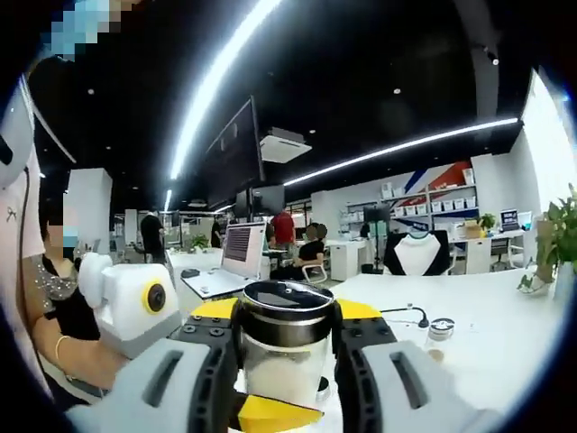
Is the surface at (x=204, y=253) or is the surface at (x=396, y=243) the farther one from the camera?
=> surface at (x=204, y=253)
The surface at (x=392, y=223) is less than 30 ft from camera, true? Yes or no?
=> Yes.
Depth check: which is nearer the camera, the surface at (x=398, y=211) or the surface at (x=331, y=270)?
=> surface at (x=331, y=270)
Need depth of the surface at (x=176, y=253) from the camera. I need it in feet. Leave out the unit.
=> 8.8
